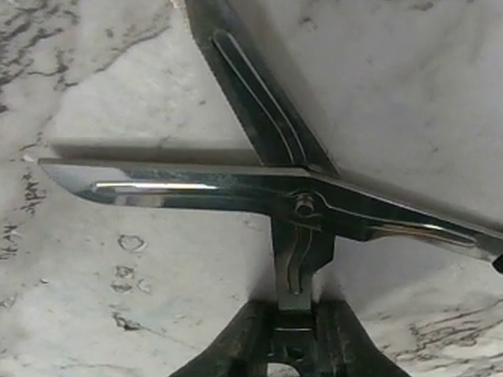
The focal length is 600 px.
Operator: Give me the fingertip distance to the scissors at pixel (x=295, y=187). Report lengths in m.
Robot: Approximately 0.047 m.
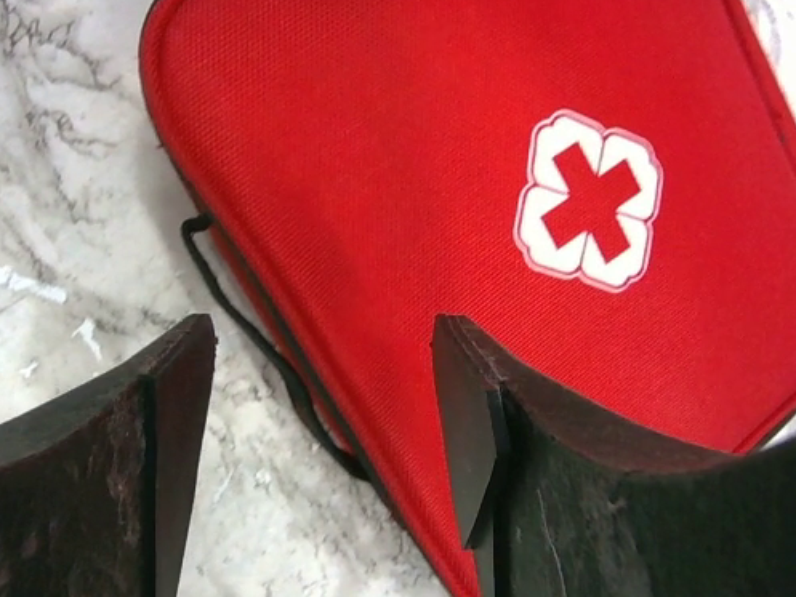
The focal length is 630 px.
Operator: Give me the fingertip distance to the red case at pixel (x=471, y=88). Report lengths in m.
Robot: Approximately 0.098 m.
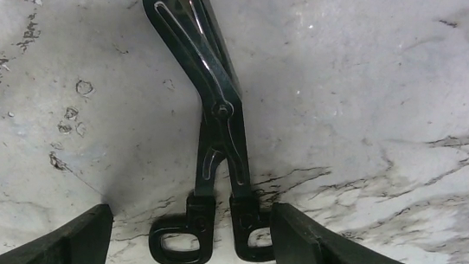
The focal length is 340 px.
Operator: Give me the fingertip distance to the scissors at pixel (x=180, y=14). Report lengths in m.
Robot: Approximately 0.081 m.
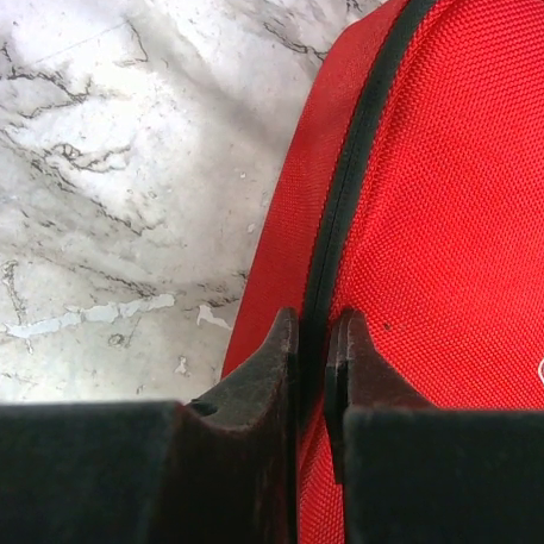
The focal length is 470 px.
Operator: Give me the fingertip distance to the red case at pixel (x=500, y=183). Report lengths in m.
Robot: Approximately 0.072 m.
